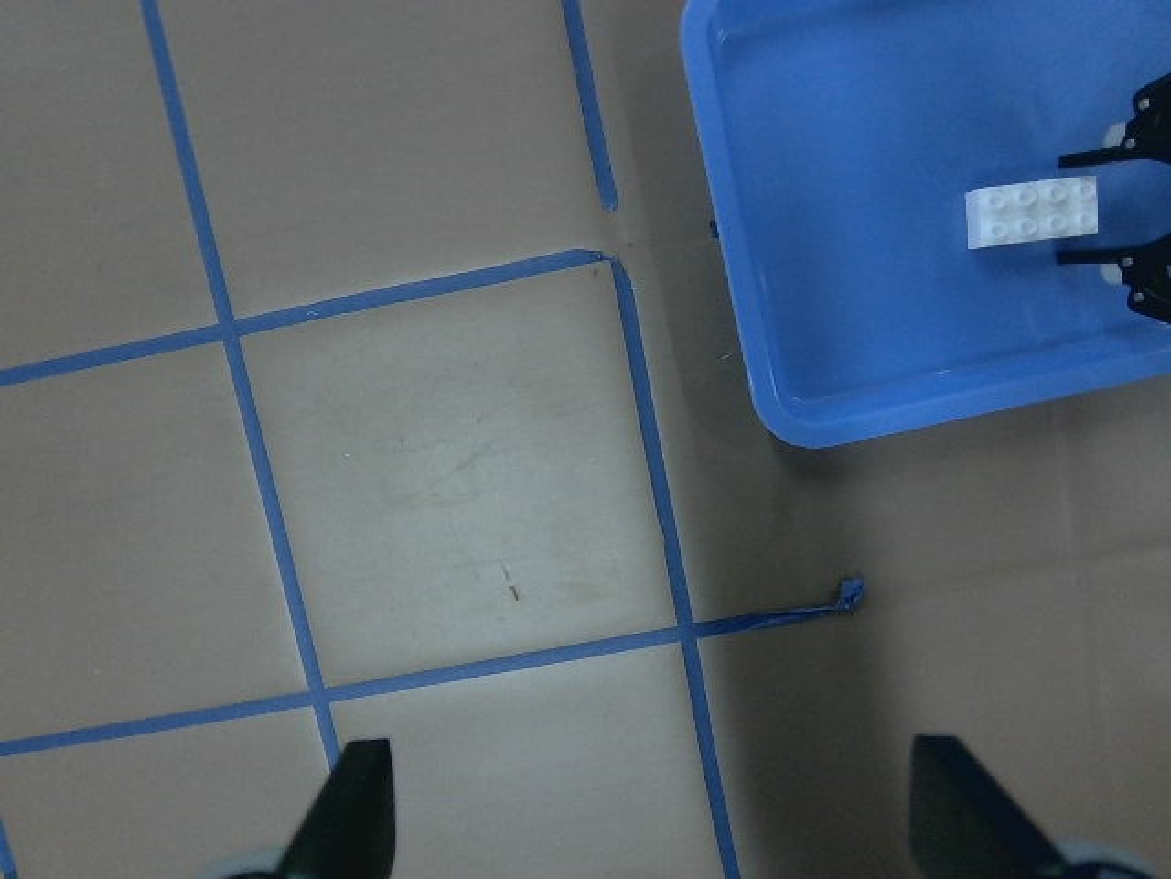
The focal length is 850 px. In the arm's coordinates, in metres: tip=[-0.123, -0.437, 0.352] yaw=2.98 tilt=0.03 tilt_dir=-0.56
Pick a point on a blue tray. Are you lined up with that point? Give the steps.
Blue tray: at (851, 118)
Where the gripper would land: (634, 477)
Gap right in the image ≈ 0.129 m
Gap up in the image ≈ 0.205 m
Image right, in the arm's axes = (cos(yaw), sin(yaw)) = (cos(2.98), sin(2.98)) = (-0.987, 0.161)
Image up, in the arm's axes = (-sin(yaw), cos(yaw)) = (-0.161, -0.987)
Move = gap right × image right + gap up × image up = 0.129 × (-0.987, 0.161) + 0.205 × (-0.161, -0.987) = (-0.160, -0.182) m
Goal = tip + move = (-0.123, -0.437) + (-0.160, -0.182) = (-0.283, -0.619) m
Length of the move = √((-0.160)² + (-0.182)²) = 0.242 m
Lined up (within 0.02 m)? 0.242 ≥ 0.02, so no
